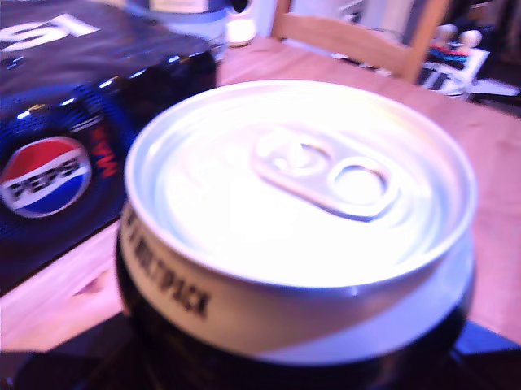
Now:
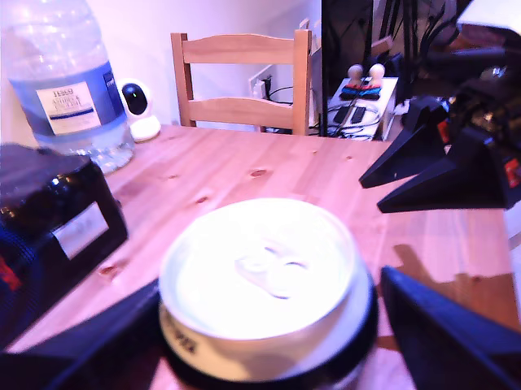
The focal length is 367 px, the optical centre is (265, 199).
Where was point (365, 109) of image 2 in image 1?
[446, 76]
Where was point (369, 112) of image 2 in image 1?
[449, 81]
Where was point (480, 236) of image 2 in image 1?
out of view
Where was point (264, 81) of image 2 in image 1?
[354, 15]
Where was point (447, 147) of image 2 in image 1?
out of view
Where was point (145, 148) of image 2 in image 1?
[234, 54]
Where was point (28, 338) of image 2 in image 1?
[107, 234]
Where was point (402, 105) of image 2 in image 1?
[476, 84]
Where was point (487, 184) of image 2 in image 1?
out of view
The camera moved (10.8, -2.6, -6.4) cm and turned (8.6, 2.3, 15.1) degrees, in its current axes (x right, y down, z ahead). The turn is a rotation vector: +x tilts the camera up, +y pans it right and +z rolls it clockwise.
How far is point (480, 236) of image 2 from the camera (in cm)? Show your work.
Same point in image 1: out of view, so can't triangulate
Depth by eye ≈ 43.2 cm
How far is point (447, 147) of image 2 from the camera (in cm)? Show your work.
Same point in image 1: out of view, so can't triangulate
Depth by eye ≈ 31.6 cm
